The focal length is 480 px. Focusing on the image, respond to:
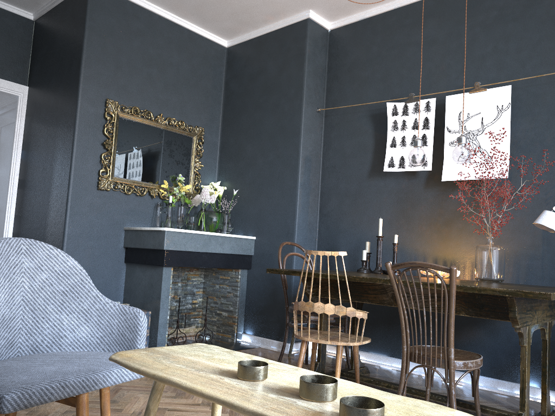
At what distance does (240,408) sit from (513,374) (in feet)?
9.60

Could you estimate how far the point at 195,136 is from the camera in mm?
4687

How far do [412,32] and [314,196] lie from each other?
1.58 m

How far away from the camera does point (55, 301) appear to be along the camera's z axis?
1.76 metres

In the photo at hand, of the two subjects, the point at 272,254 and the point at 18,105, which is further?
the point at 18,105

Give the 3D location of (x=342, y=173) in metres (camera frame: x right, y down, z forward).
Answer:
(0.57, -0.38, 4.25)

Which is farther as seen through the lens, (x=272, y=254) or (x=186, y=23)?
(x=186, y=23)

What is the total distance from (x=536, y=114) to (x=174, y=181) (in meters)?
3.01

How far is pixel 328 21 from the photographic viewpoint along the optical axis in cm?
445

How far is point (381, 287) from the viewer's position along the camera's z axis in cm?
275

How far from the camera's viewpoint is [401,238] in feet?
12.5

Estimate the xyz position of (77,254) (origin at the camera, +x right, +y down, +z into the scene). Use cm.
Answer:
(-160, 31, 384)

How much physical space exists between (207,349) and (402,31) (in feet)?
11.6

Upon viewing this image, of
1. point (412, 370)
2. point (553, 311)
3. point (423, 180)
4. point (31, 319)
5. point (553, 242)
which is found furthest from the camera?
point (423, 180)

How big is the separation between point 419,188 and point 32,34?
3.94 meters

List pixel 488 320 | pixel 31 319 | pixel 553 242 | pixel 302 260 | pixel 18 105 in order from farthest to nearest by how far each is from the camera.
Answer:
pixel 18 105 > pixel 302 260 > pixel 488 320 > pixel 553 242 > pixel 31 319

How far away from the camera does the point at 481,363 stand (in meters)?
2.17

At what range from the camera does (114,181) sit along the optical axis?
4040 mm

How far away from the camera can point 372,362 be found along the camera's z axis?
3816mm

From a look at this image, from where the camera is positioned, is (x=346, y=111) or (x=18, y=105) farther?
(x=18, y=105)

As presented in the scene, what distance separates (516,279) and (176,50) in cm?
352

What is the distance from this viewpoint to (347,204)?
164 inches

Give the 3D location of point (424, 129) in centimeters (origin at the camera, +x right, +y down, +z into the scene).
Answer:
(112, -66, 366)
